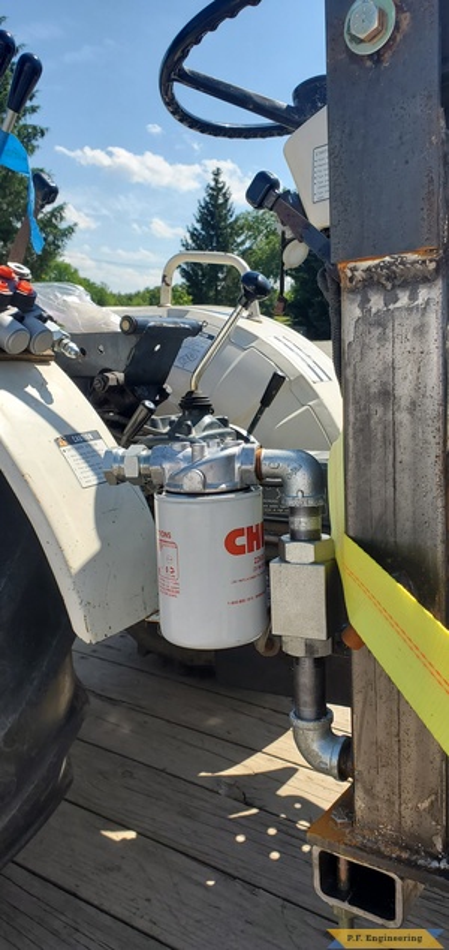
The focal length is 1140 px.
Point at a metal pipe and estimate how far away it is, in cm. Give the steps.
Location: (307, 667)
Endpoints: (292, 451), (325, 772)
Apparent size = √((325 - 292)² + (772 - 451)²) = 323 px
Actual size ≈ 29.8 cm
Depth = focal length × actual size / apparent size = 1140 × 29.8 / 323 = 105.2 cm
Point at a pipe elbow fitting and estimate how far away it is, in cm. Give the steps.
Location: (322, 745)
Endpoints: (292, 711), (349, 776)
Apparent size = √((349 - 292)² + (776 - 711)²) = 86 px
Actual size ≈ 8.1 cm
Depth = focal length × actual size / apparent size = 1140 × 8.1 / 86 = 107.4 cm
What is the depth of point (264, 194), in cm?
125.9
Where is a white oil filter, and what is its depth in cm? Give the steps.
Location: (211, 568)
Endpoints: (208, 495), (213, 649)
Apparent size = √((213 - 208)² + (649 - 495)²) = 154 px
Actual size ≈ 14.4 cm
Depth = focal length × actual size / apparent size = 1140 × 14.4 / 154 = 106.6 cm
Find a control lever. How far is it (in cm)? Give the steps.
Location: (244, 300)
Endpoints: (190, 390), (262, 274)
Apparent size = √((262 - 190)² + (390 - 274)²) = 137 px
Actual size ≈ 17.4 cm
Depth = focal length × actual size / apparent size = 1140 × 17.4 / 137 = 144.8 cm
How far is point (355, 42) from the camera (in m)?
0.948
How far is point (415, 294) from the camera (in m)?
0.950
